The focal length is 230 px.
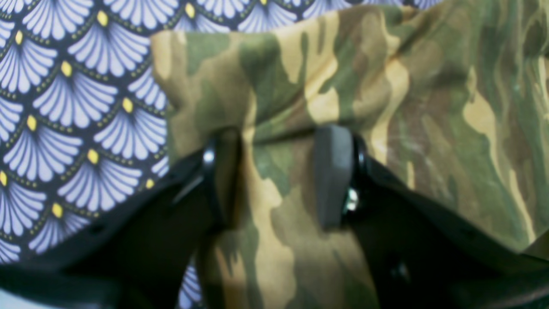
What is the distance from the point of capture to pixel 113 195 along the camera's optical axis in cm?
14.4

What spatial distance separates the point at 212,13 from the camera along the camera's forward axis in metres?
0.141

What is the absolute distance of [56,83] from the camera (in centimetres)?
13.7

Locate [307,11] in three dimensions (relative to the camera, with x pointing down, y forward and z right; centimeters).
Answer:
(-8.6, 13.8, 1.7)

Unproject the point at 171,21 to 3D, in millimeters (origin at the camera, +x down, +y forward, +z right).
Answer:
(-83, 142, -66)

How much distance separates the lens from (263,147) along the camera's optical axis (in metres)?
0.114

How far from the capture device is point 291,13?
0.138 meters

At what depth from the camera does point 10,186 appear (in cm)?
13.7

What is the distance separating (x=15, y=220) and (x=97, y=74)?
0.336 feet

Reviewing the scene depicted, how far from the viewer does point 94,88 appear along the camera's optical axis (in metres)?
0.140

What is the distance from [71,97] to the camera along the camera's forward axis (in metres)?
0.138

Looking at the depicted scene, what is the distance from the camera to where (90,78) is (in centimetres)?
13.9

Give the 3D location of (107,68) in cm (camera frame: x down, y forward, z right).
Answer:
(-5.4, 14.0, -10.4)
